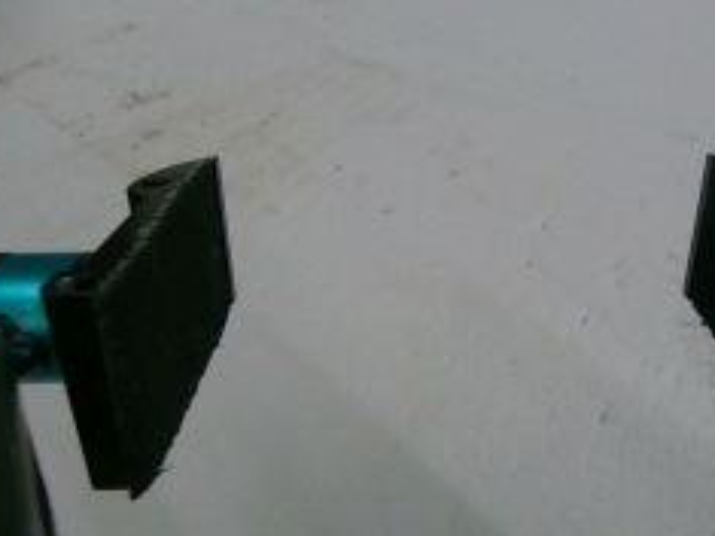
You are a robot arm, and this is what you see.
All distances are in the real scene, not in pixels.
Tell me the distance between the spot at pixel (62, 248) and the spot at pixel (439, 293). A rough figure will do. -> Just about 13 centimetres.
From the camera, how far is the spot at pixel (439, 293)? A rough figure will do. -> The camera is 21 centimetres from the spot at pixel (439, 293).
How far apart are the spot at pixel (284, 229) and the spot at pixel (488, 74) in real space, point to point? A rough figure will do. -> Looks like 13 centimetres.
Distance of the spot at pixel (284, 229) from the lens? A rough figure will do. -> I'd estimate 23 centimetres.
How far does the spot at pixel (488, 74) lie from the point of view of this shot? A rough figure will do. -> I'd estimate 30 centimetres.
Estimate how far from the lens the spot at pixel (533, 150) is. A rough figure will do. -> Estimated at 26 centimetres.
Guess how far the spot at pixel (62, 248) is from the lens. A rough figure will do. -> 24 centimetres, roughly.
